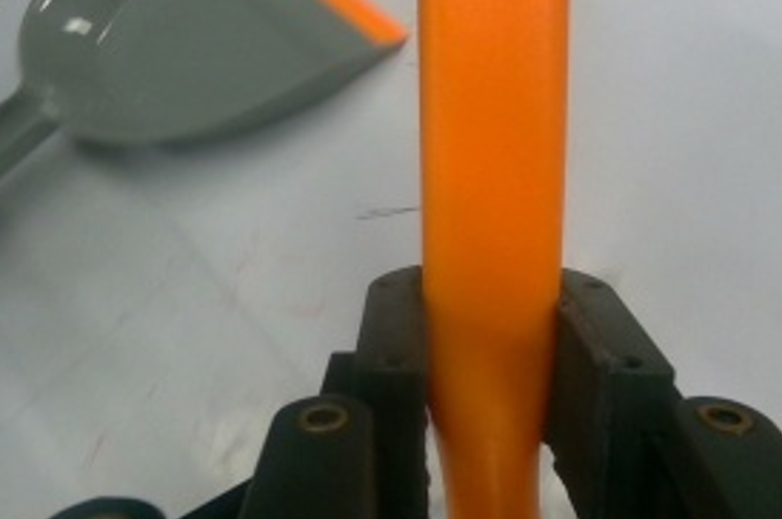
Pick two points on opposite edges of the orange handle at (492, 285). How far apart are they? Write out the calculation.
Real span ≈ 1.9 cm
Edges: (426, 285), (557, 285)
Span in pixels = 557 - 426 = 131 px
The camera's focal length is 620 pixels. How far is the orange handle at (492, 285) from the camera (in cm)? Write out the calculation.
Depth = focal length × real span / span in pixels = 620 × 1.9 / 131 = 9.0 cm
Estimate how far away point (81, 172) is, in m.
0.31
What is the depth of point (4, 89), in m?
0.33
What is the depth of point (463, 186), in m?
0.09
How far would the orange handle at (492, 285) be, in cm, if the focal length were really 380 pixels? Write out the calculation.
Depth = focal length × real span / span in pixels = 380 × 1.9 / 131 = 5.5 cm
